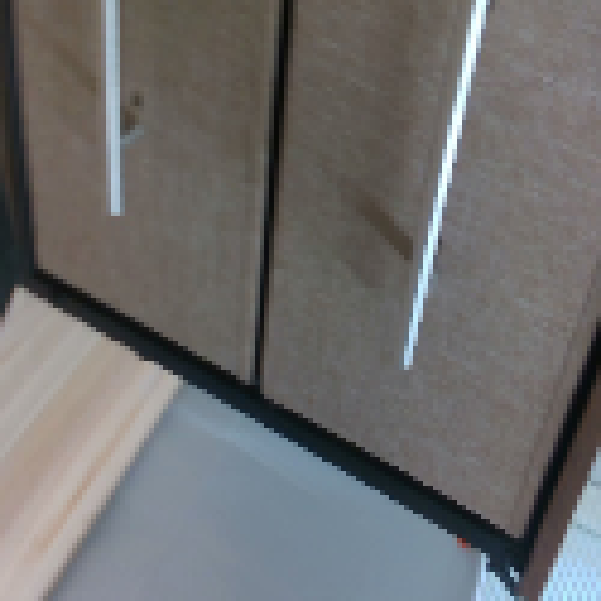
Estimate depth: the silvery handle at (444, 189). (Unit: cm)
35.6cm
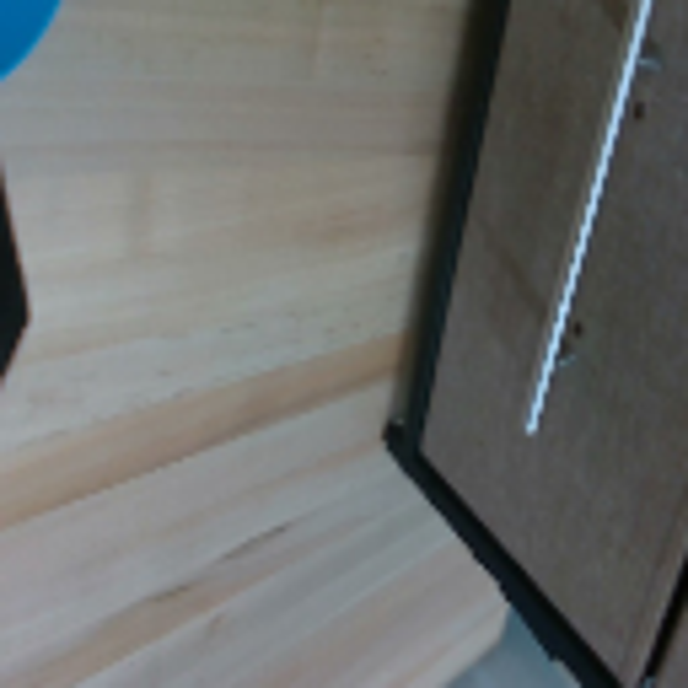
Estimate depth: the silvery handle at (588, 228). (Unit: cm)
42.3cm
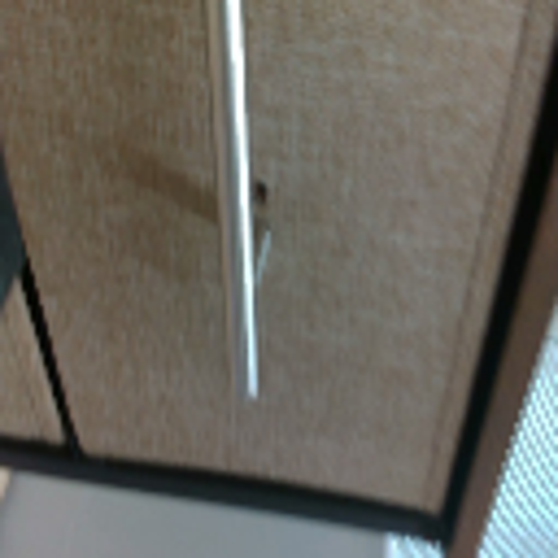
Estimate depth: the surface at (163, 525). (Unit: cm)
67.5cm
